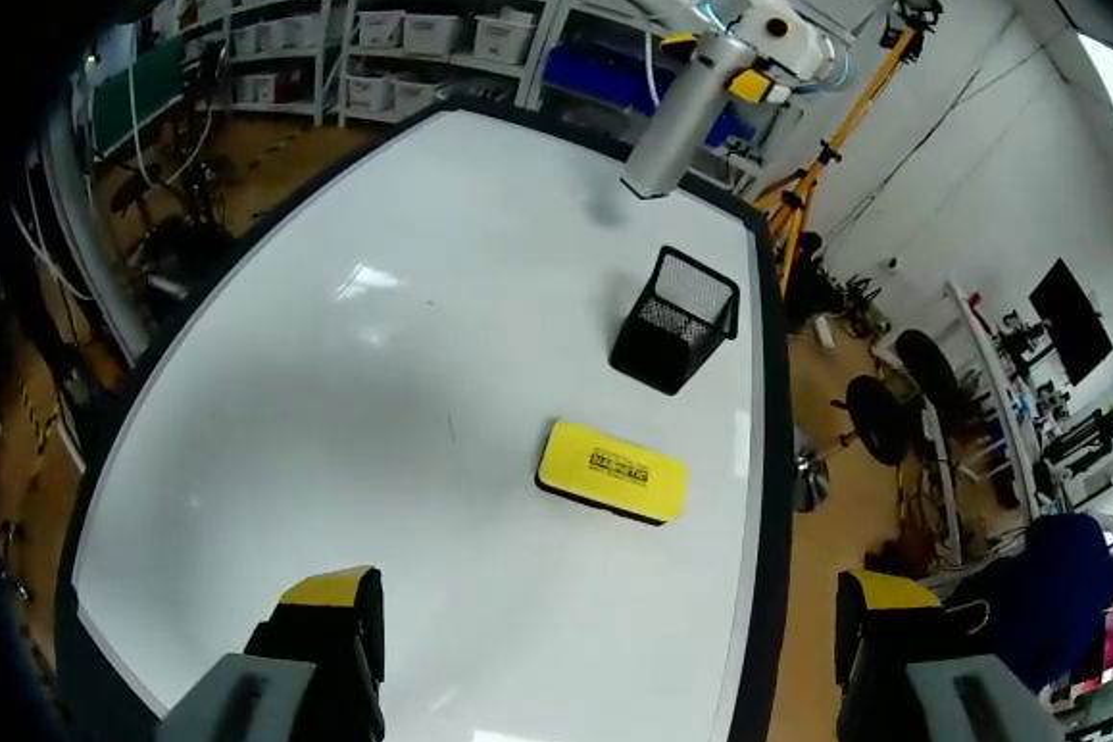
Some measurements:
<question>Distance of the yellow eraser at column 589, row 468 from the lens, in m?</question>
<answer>0.286 m</answer>
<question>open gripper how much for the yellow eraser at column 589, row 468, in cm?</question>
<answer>5.2 cm</answer>
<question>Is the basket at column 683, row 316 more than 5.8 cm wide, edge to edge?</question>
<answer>Yes</answer>
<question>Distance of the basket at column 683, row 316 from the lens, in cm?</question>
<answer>29.6 cm</answer>
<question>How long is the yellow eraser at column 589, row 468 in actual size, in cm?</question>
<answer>11.0 cm</answer>
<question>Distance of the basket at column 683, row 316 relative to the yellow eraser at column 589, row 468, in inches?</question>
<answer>5.2 in</answer>
